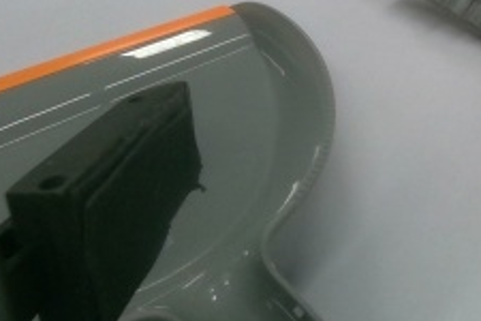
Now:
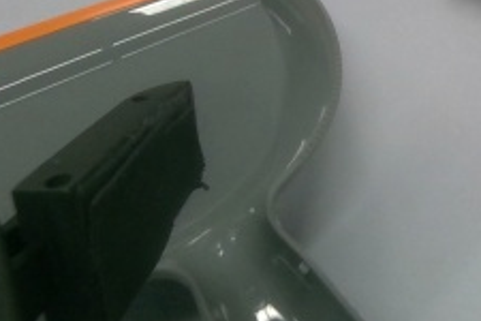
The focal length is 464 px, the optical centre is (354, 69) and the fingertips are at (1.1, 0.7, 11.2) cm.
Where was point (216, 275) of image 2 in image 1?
out of view
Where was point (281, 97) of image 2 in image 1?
[274, 138]
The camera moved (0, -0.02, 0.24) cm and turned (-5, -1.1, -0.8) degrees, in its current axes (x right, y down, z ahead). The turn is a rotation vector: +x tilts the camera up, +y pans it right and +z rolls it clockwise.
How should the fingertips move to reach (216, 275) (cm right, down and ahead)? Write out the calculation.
Same point in image 1: out of view, so can't triangulate
Depth ≈ 12.7 cm
Right of the camera = (x - centre x) * depth / focal length = (216 - 354) * 12.7 / 464 = -3.8 cm
Down from the camera = (y - centre y) * depth / focal length = (275 - 69) * 12.7 / 464 = 5.6 cm
From the fingertips = (right, down, depth) - fingertips = (-3.8, 5.6, 12.7) - (1.1, 0.7, 11.2) = (-4.9, 4.9, 1.5) cm
Between the fingers? no
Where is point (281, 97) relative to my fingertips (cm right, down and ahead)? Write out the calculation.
Same point in image 1: (274, 138)
Lens distortion: small
Corrected for the turn = (274, 138) rotated by (5, 1.1, 0.8) degrees = (283, 96)
Parallax in x = 283 - 281 = 2 px, too small to triangulate
Depth ≈ 19.5 cm
Right of the camera = (x - centre x) * depth / focal length = (281 - 354) * 19.5 / 464 = -3.1 cm
Down from the camera = (y - centre y) * depth / focal length = (97 - 69) * 19.5 / 464 = 1.2 cm
From the fingertips = (right, down, depth) - fingertips = (-3.1, 1.2, 19.5) - (1.1, 0.7, 11.2) = (-4.2, 0.5, 8.3) cm
Between the fingers? no
